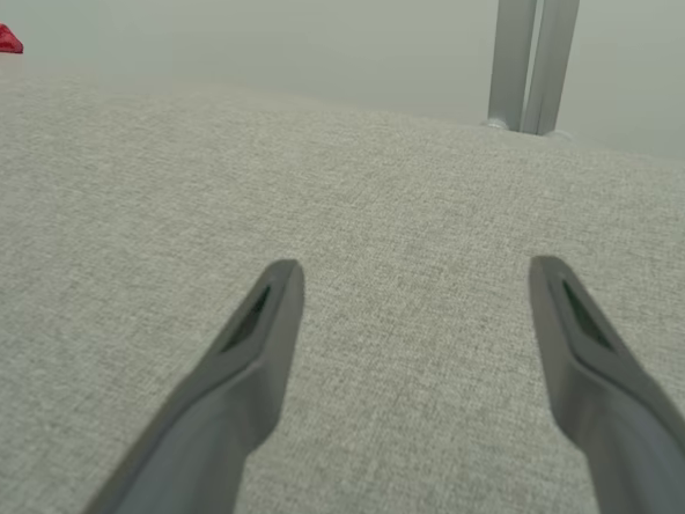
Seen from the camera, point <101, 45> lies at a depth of 805 mm.
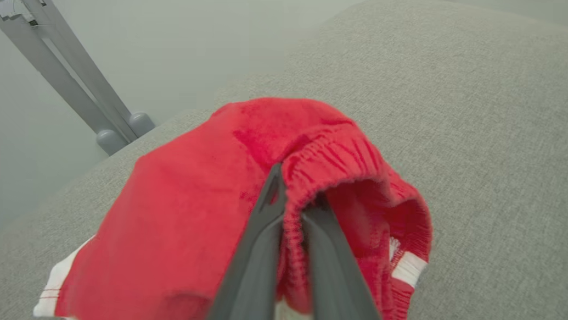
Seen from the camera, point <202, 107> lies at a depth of 331 mm.
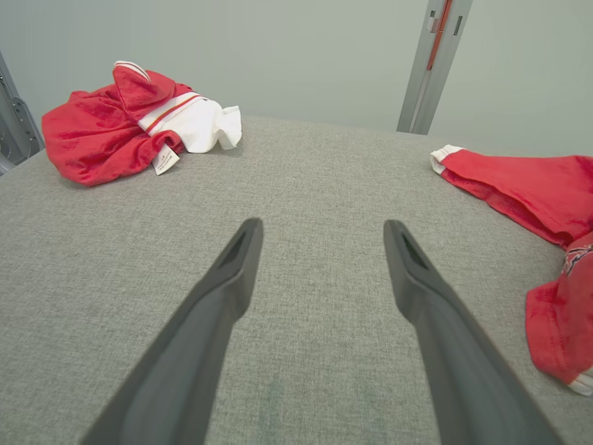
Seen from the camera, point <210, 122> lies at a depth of 334 mm.
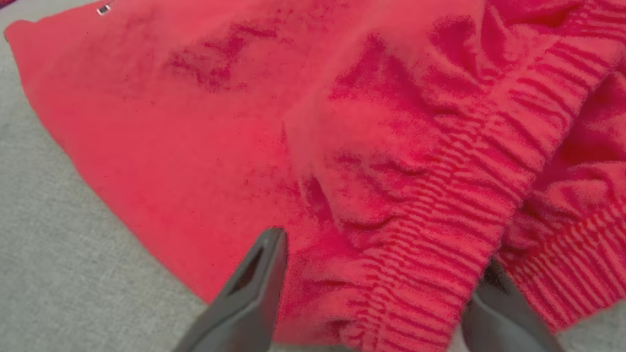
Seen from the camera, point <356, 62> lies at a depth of 100 mm.
